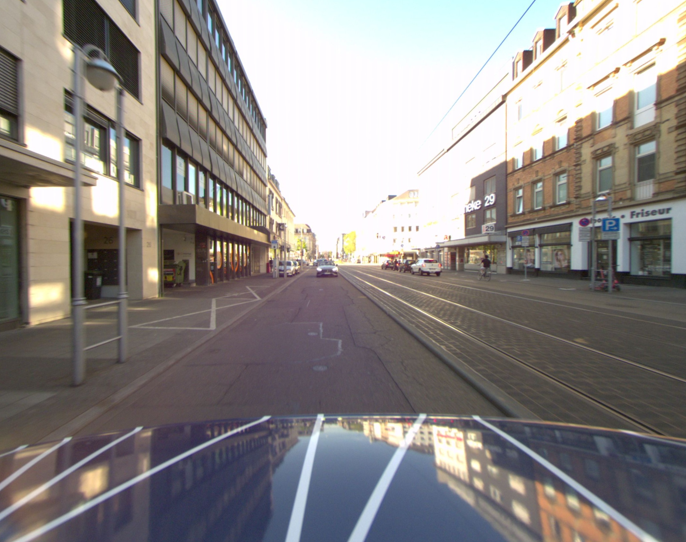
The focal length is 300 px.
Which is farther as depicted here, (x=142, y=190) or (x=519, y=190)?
(x=519, y=190)

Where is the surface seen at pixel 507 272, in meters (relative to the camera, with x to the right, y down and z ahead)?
(14.70, 0.12, 28.50)

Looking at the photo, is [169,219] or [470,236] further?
[470,236]

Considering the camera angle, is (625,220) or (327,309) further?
(625,220)

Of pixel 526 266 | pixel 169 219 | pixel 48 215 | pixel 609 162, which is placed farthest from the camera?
pixel 526 266

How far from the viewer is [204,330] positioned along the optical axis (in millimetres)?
7192

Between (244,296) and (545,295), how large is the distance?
13101mm

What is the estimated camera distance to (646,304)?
11.3 meters

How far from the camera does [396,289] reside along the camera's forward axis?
47.5ft

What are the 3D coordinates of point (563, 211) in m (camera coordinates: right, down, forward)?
(15.08, -4.11, 21.97)

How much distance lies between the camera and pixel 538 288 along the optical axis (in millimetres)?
16656

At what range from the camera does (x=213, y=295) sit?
13.7 meters

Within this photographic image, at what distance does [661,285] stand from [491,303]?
39.3 feet

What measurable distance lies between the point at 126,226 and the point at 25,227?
353 cm

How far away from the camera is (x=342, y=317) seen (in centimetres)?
847

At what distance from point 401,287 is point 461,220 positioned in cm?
2510

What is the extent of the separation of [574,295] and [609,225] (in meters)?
3.64

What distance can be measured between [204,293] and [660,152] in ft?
75.7

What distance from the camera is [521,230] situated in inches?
900

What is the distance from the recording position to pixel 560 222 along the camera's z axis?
2227cm

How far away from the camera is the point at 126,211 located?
31.5 ft

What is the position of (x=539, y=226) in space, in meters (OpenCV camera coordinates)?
(14.77, -3.40, 23.96)

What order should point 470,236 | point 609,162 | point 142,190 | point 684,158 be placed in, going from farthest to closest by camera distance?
point 470,236, point 609,162, point 684,158, point 142,190
